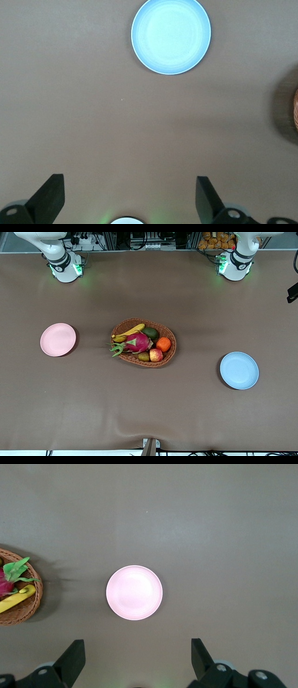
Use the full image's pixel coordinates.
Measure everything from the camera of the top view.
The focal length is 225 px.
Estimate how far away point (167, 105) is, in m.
0.63
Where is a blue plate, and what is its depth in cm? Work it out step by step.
Position in the image: (171, 33)
Endpoints: (131, 33), (210, 33)
Size in pixels = 210 − 131 = 79 px
Actual size ≈ 20.0 cm
Distance from the camera = focal length × actual size ÷ size in pixels = 225 × 20.0 ÷ 79 = 57.0 cm
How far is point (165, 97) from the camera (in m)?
0.62
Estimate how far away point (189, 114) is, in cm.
63.2
